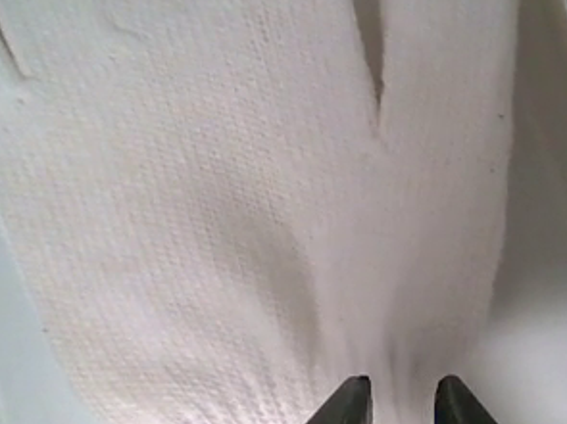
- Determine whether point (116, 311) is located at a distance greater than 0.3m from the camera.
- Nope.
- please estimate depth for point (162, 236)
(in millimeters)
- 193mm.
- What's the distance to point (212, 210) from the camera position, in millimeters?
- 191mm.
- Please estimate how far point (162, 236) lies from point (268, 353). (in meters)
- 0.039m.
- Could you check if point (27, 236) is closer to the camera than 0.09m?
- Nope.
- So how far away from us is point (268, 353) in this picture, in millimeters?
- 183mm.
